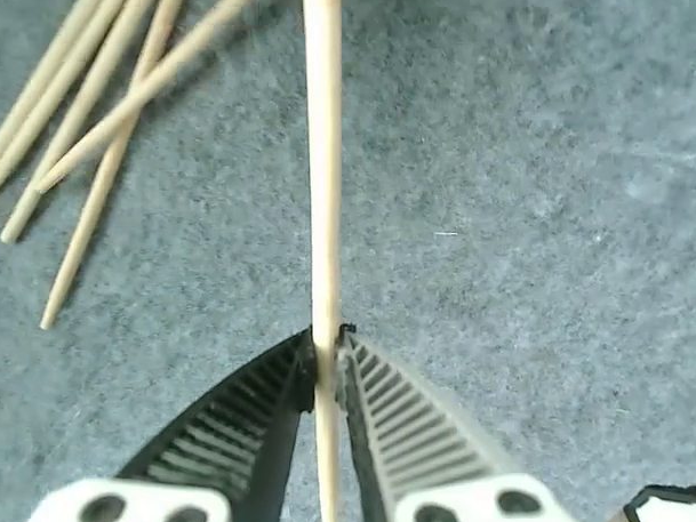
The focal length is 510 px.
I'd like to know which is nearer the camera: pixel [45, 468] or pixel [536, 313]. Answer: pixel [536, 313]
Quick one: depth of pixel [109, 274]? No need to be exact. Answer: 22 cm
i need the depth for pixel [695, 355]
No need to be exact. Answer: 19 cm
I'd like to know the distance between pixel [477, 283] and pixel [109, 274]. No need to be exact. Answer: 15 cm
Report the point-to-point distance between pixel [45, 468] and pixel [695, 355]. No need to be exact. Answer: 29 cm
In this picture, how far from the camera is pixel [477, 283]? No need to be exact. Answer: 19 cm
